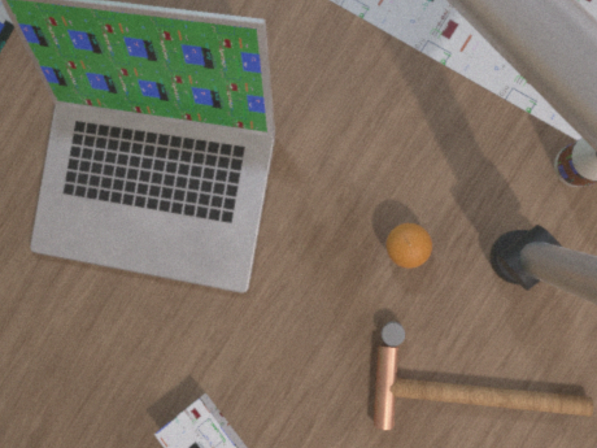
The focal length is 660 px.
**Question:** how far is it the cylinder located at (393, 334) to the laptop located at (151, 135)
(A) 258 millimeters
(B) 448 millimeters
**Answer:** (B)

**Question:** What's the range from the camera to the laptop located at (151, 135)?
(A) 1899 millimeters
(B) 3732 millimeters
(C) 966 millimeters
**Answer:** (C)

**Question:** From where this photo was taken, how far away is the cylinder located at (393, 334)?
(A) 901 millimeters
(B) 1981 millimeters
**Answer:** (A)

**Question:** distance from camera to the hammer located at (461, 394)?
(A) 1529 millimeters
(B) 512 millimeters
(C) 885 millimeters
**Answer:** (C)

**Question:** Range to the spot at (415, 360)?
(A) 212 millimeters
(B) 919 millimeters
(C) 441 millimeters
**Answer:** (B)

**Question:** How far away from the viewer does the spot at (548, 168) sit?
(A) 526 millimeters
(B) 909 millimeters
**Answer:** (B)

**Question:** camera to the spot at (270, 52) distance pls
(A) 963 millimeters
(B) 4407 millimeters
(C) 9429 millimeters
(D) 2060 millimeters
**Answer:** (A)

